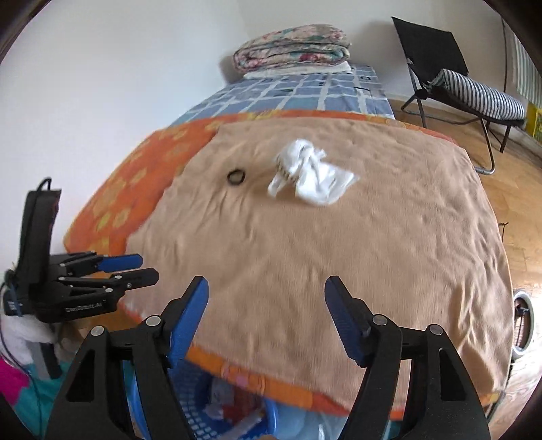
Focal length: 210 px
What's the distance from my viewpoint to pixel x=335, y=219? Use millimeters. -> 271 mm.
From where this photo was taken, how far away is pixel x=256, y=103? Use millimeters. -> 742 mm.
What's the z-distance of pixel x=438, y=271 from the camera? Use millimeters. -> 189 mm.
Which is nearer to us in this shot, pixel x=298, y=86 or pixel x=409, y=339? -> Pixel x=409, y=339.
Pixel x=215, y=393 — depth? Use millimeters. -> 371 mm.
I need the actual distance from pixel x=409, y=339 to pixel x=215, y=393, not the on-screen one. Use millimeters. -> 511 mm.
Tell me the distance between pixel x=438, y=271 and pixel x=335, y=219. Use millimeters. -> 160 mm.
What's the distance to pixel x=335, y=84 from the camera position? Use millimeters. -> 761 mm.
